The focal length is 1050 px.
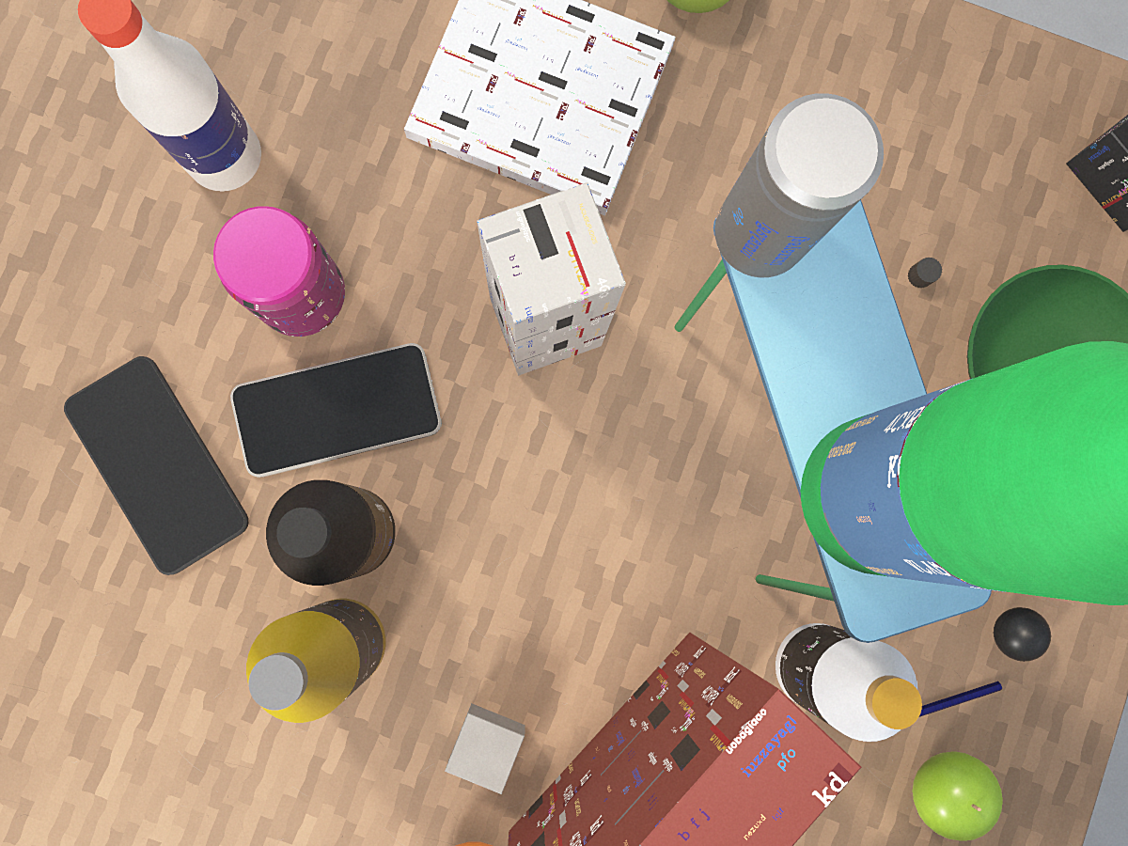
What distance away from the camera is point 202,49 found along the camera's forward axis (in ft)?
2.73

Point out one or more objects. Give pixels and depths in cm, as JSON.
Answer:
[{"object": "phone", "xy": [156, 465], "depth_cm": 79.1}]

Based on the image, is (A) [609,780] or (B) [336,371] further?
(B) [336,371]

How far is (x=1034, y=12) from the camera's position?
1778mm

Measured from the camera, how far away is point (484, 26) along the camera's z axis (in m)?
0.82

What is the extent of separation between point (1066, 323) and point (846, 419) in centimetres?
35.1

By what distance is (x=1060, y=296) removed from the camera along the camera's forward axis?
0.82 meters

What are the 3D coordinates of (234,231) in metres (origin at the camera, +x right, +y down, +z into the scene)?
(-0.219, -0.127, 0.698)

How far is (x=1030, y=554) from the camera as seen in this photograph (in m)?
0.34

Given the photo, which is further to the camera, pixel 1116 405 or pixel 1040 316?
pixel 1040 316

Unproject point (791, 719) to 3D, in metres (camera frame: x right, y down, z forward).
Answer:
(0.111, 0.144, 0.511)

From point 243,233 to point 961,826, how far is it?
0.64 metres

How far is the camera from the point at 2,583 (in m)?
0.79

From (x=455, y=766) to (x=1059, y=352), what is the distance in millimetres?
531

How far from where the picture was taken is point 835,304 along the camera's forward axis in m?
0.59

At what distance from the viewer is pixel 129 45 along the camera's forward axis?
613 mm

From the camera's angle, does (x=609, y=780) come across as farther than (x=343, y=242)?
No

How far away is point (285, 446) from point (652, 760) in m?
0.37
